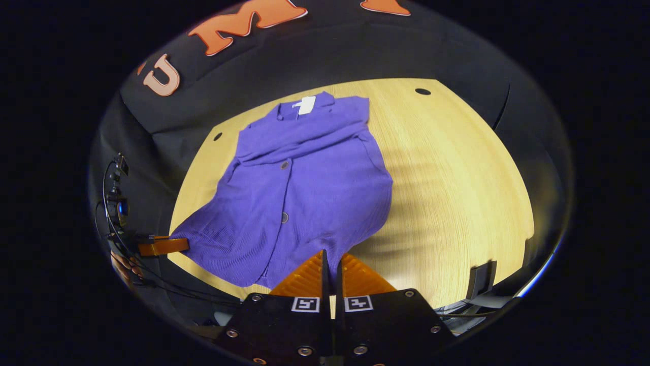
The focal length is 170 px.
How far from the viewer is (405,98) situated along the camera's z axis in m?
0.38

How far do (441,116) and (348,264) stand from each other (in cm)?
44.8

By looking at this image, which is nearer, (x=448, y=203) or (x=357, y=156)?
(x=448, y=203)

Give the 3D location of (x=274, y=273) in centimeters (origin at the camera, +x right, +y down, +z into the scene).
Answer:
(-8.6, 15.9, 22.6)

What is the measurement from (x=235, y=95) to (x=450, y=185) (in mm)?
782

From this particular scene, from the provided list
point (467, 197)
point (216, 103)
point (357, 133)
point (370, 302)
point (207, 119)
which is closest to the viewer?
point (370, 302)

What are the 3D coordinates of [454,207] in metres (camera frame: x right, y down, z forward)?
(0.213, 0.038, 0.210)

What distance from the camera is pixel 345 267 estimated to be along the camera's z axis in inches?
4.57

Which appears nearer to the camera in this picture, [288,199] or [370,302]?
[370,302]

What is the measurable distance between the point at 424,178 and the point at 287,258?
0.28 metres

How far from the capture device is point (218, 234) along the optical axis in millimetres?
274

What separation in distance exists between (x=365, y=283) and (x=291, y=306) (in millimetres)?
53

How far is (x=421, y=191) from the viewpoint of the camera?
24.3 cm

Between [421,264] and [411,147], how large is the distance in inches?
9.69

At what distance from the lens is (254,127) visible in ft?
1.48

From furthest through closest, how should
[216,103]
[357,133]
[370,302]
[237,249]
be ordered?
[216,103]
[357,133]
[237,249]
[370,302]

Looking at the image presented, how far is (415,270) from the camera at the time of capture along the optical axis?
18.4cm

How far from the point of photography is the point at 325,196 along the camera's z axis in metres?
0.28

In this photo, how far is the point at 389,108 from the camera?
1.222 feet

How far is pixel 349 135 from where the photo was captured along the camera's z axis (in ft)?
1.05

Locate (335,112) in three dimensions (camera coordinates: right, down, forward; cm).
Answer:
(2.2, -22.6, 38.9)

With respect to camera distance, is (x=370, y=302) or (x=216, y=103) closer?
(x=370, y=302)

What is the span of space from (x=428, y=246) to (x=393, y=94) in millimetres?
486
